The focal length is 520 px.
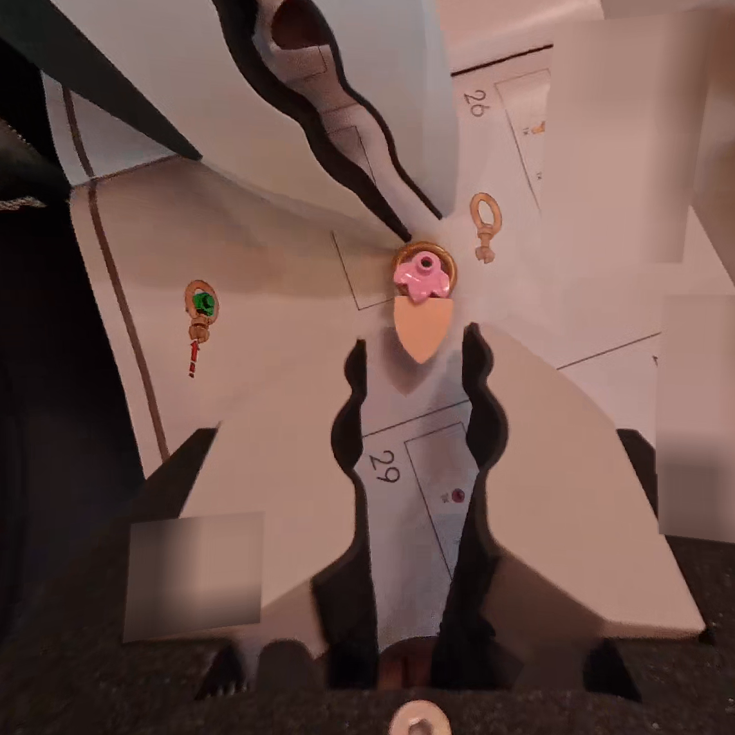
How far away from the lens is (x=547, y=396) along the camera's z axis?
98mm

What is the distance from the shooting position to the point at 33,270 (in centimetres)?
23.0

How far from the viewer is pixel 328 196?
0.438 feet

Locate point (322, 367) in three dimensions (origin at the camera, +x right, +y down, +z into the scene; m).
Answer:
(-0.008, 0.000, 0.111)

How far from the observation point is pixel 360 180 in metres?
0.139

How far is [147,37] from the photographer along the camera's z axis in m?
0.115

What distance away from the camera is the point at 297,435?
0.093 meters

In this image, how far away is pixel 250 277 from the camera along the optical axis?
157mm

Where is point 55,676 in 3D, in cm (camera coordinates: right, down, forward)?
(-3.4, 3.4, 6.1)

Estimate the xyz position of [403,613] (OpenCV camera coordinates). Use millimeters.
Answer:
(11, 64, 133)

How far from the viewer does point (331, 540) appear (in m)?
0.073

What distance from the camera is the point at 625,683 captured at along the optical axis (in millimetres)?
55
